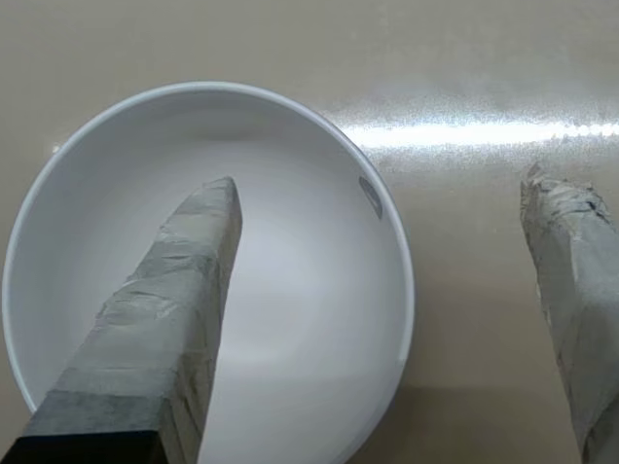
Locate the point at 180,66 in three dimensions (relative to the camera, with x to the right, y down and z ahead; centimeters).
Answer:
(-4.9, -6.3, 24.2)

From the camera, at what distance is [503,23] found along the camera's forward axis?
0.22 m

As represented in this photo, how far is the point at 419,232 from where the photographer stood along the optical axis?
219 millimetres

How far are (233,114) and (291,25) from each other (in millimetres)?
68

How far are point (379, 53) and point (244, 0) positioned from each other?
56 mm

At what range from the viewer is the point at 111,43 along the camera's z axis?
24.8 centimetres

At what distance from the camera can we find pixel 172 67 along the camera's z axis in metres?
0.24

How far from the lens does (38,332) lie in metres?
0.18

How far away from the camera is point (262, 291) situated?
0.741 feet

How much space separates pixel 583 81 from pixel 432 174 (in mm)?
60

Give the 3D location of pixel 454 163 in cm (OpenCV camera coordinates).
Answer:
(5.1, -2.4, 21.8)

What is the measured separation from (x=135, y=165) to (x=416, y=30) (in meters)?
0.11

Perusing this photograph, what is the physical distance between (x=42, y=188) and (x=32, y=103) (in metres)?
0.09

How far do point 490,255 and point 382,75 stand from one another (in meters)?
0.07

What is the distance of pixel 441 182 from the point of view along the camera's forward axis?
8.60 inches

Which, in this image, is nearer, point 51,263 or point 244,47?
point 51,263

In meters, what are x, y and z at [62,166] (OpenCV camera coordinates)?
(-0.070, -0.019, 0.181)

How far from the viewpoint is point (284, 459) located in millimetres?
180

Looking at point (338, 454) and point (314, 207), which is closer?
point (338, 454)

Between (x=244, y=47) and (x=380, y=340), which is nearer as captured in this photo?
(x=380, y=340)

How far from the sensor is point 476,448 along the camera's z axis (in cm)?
21.2
